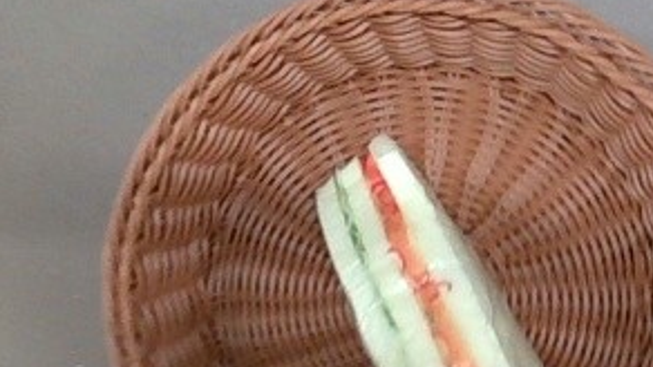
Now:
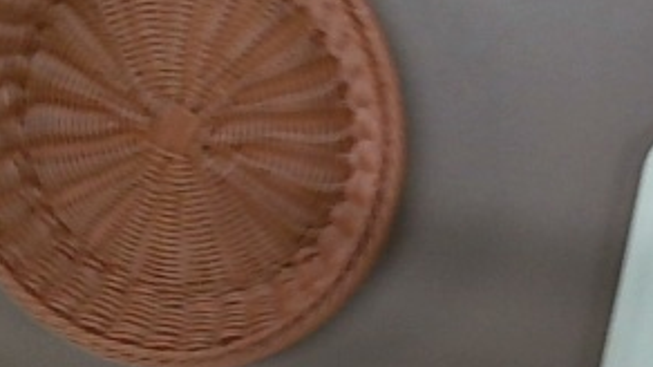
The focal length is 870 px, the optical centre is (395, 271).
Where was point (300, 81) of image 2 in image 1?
[592, 234]
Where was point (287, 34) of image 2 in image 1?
[579, 175]
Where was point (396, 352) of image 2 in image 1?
out of view
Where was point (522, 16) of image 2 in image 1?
out of view
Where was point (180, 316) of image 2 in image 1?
out of view
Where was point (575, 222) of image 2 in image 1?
out of view
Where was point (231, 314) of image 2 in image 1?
out of view
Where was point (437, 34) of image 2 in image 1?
out of view
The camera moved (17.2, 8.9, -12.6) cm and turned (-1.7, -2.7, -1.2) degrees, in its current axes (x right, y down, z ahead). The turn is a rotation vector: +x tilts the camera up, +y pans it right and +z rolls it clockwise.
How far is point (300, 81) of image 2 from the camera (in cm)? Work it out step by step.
In image 1: (592, 234)
Lens distortion: small
Corrected for the turn = (592, 234) rotated by (1.7, 2.7, 1.2) degrees = (637, 212)
Parallax in x = 637 - 300 = 337 px
Pixels from centre = 637 - 395 = 242 px
Depth = (focal length * move right - pixels from centre * move ahead) / parallax = (870 * 17.2 - 242 * (-12.6)) / 337 = (14964 - (-3049.2)) / 337 = 18013.2 / 337 = 53.5 cm
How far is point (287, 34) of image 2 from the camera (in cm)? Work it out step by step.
In image 1: (579, 175)
Lens distortion: small
Corrected for the turn = (579, 175) rotated by (1.7, 2.7, 1.2) degrees = (625, 152)
Parallax in x = 625 - 287 = 338 px
Pixels from centre = 625 - 395 = 230 px
Depth = (focal length * move right - pixels from centre * move ahead) / parallax = (870 * 17.2 - 230 * (-12.6)) / 338 = (14964 - (-2898)) / 338 = 17862 / 338 = 52.8 cm
